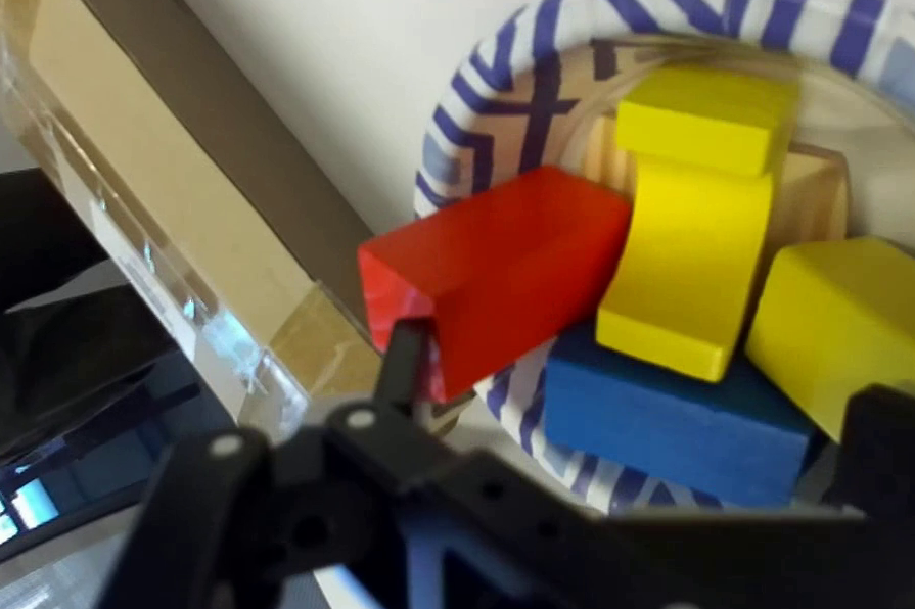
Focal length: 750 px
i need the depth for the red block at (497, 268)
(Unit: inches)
Around 6.4 inches
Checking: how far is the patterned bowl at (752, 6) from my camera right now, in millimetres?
Around 120 millimetres
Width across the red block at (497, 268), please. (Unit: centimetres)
Around 4.0 centimetres
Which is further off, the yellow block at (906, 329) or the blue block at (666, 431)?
The blue block
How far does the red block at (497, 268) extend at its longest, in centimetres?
Around 6.8 centimetres
